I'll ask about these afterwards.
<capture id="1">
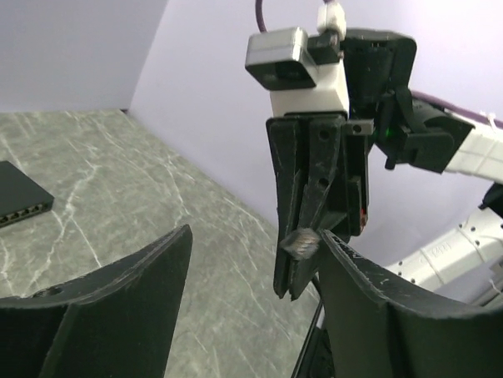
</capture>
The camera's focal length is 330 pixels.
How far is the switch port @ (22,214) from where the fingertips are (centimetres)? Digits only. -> 44.6
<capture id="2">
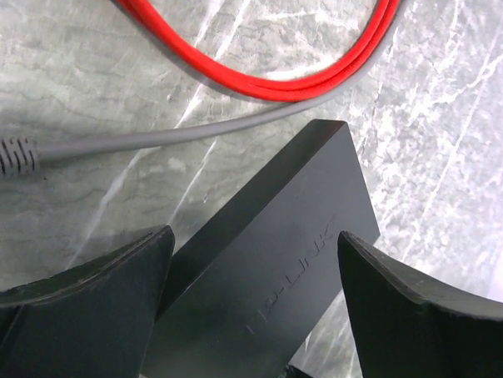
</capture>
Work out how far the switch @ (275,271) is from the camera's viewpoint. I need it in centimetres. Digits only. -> 17.0
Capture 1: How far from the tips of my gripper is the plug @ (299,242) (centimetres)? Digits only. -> 2.2
